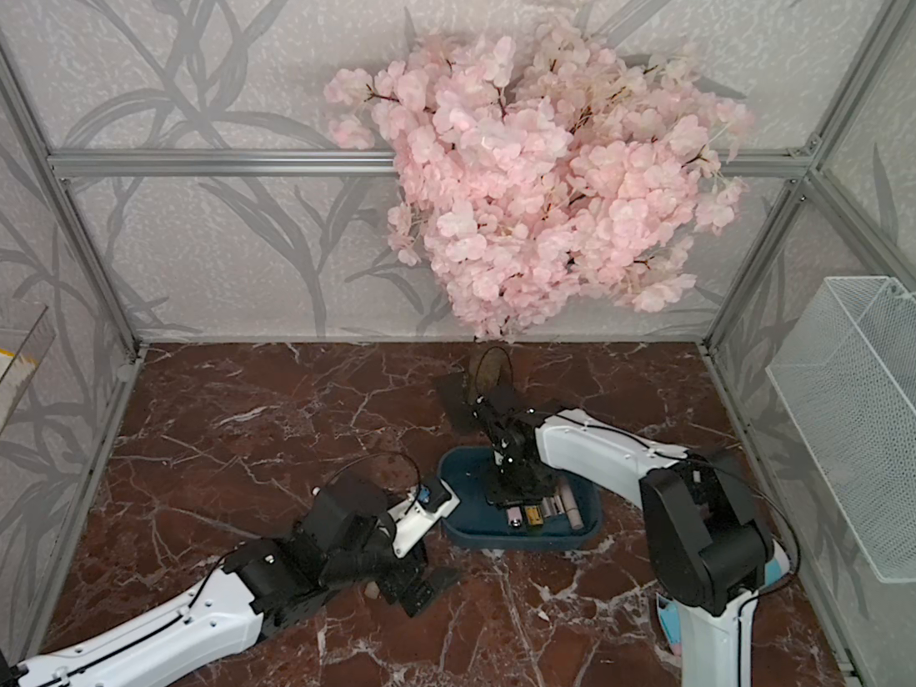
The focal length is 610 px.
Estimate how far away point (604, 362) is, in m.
1.208
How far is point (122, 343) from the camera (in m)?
1.239
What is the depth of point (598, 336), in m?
1.275
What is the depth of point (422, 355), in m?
1.214
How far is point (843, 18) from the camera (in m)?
0.826
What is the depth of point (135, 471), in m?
1.045
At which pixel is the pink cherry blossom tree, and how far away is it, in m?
(551, 167), 0.618 m
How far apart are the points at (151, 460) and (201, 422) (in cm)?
10.8
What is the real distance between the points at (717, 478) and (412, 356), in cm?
72.3
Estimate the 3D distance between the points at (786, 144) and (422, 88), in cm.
65.7
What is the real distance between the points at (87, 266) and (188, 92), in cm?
37.3
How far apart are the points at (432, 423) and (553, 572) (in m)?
0.328
